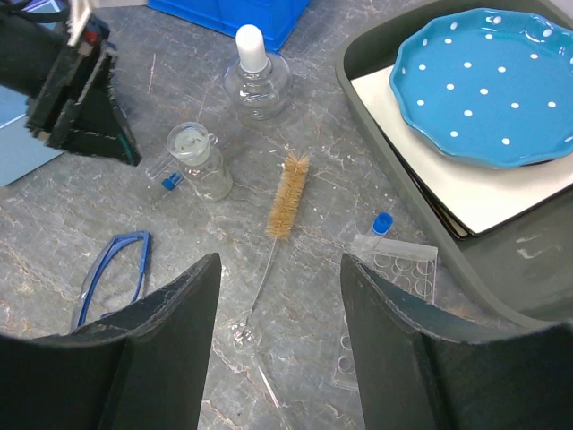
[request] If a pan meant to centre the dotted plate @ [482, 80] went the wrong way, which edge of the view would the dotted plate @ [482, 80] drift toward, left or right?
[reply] right
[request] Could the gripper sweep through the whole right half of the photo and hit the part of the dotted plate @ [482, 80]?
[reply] yes
